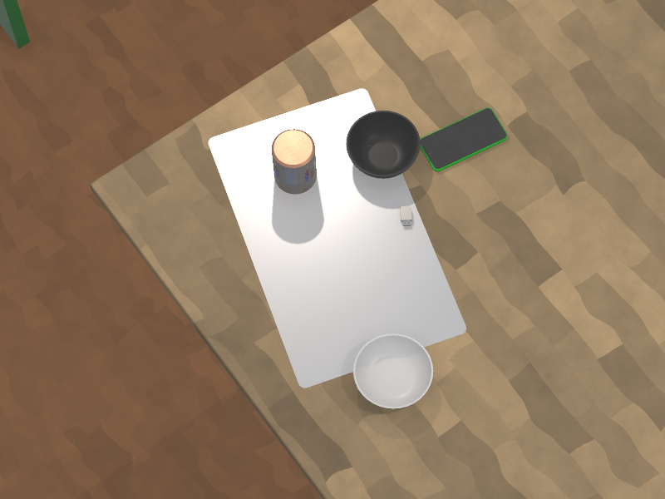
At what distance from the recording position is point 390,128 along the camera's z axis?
3.49 metres

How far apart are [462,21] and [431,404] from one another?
2.411 feet

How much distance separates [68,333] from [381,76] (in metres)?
1.13

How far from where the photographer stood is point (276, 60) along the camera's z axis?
4.60 m

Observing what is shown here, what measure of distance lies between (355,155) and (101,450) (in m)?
1.09

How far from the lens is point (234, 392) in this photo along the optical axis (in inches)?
168.04

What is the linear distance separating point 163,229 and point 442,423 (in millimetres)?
593

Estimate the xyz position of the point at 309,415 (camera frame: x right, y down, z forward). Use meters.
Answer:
(-0.038, 0.274, 3.299)

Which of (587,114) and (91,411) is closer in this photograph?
(587,114)

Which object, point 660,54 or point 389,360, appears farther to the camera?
point 660,54

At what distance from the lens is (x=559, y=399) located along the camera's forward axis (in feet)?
10.83

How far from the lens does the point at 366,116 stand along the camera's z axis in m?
3.47

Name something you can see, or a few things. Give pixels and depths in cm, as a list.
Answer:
- plug [406,215]: 343.4 cm
- bowl [382,144]: 349.7 cm

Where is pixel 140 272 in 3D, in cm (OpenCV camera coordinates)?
(-42.1, 5.0, 438.8)

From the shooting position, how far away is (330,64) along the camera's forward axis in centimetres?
356.9

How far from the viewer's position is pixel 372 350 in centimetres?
332.8

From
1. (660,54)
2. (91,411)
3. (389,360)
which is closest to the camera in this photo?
(389,360)

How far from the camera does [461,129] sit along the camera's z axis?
11.486 ft
